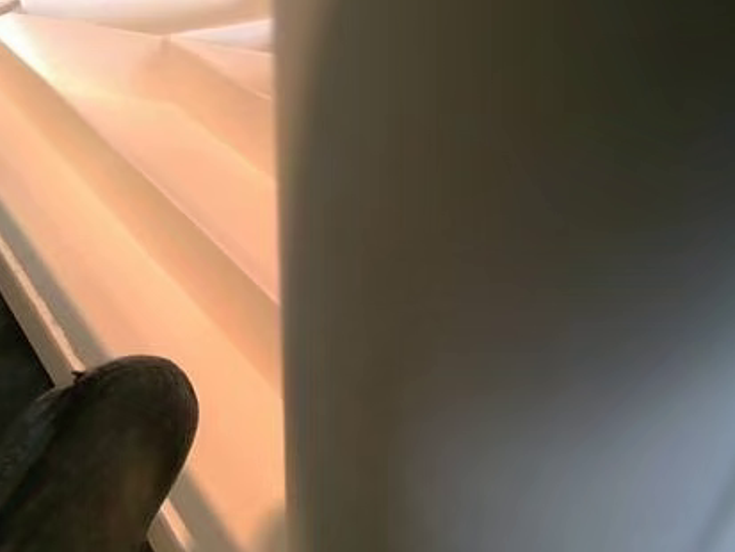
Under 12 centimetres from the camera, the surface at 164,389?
Yes

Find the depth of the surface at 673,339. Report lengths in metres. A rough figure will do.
Approx. 0.09 metres

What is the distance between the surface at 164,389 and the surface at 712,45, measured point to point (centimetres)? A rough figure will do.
Approx. 8 centimetres

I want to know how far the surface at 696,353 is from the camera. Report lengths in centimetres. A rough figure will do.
Approx. 10 centimetres

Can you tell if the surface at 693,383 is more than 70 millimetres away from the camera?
Yes

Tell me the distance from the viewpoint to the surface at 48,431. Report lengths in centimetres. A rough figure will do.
Approx. 7 centimetres

